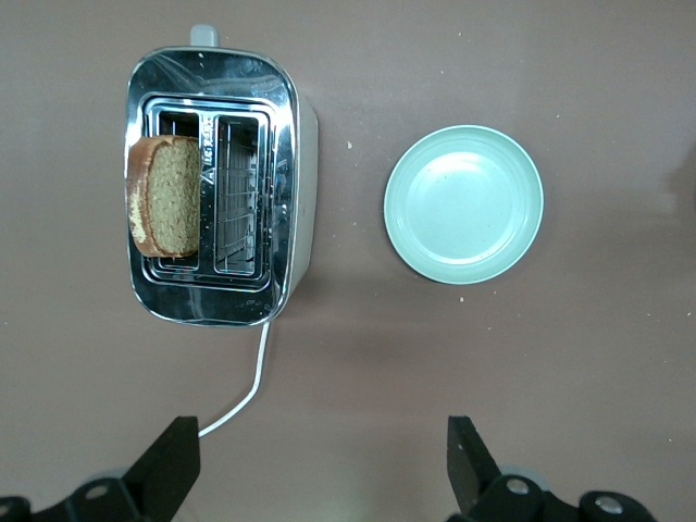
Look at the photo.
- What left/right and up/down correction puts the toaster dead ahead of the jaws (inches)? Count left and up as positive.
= [4.3, 4.5]
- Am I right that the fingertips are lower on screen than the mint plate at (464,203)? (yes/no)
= Yes
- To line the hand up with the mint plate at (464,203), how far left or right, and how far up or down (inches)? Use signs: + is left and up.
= [-6.1, 4.3]
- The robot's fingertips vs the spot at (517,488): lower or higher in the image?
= Higher
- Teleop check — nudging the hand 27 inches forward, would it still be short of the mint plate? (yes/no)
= No
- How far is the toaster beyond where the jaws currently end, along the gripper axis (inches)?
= 8.8
